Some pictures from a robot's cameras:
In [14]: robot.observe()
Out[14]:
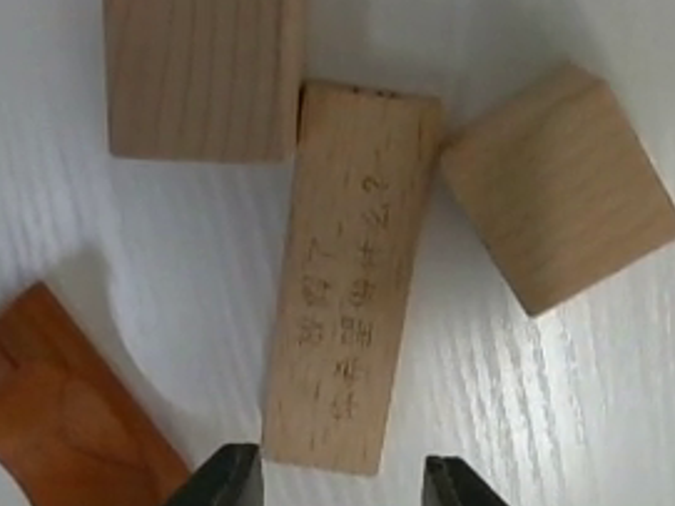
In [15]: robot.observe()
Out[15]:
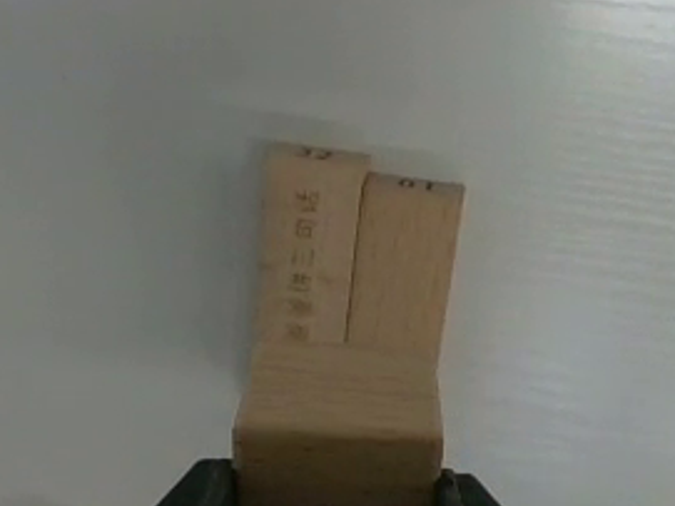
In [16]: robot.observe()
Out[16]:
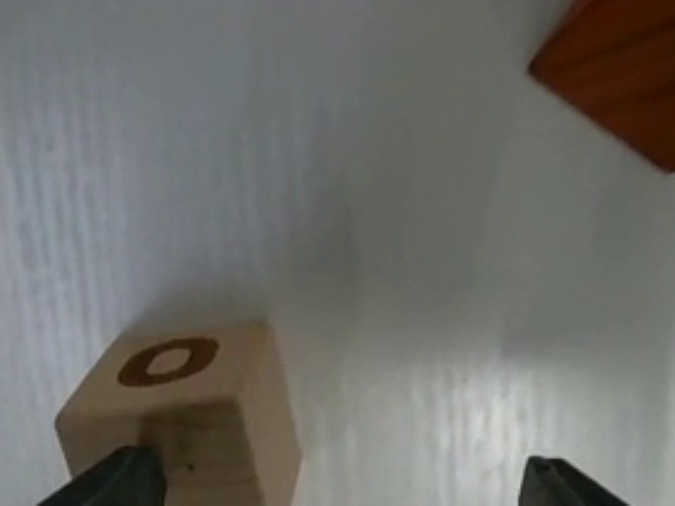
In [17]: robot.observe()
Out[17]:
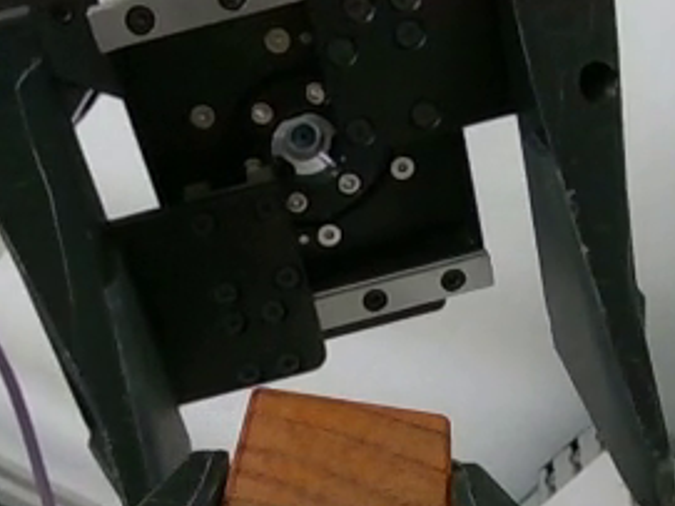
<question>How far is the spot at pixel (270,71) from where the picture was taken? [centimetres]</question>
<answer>approximately 22 centimeters</answer>
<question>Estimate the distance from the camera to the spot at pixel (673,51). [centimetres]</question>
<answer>approximately 61 centimeters</answer>
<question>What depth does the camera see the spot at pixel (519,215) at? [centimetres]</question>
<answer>approximately 68 centimeters</answer>
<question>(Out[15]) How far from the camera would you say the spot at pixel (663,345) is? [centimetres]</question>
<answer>approximately 25 centimeters</answer>
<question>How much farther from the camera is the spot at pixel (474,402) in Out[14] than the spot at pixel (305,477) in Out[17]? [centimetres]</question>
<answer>8 centimeters</answer>
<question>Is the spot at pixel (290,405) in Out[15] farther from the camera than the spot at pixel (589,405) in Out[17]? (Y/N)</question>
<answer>N</answer>
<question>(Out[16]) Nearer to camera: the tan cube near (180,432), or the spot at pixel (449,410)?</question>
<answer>the tan cube near (180,432)</answer>
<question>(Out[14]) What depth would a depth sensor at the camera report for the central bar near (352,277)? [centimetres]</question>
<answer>approximately 18 centimeters</answer>
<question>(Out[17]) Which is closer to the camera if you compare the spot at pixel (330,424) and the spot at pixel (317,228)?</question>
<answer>the spot at pixel (330,424)</answer>
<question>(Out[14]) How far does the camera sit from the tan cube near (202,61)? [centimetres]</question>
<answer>approximately 16 centimeters</answer>
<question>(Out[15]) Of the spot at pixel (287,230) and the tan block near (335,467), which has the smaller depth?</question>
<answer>the tan block near (335,467)</answer>
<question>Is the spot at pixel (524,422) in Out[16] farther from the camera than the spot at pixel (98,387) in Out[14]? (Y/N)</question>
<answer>N</answer>
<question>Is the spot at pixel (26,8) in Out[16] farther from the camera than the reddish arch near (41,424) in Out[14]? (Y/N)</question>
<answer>N</answer>
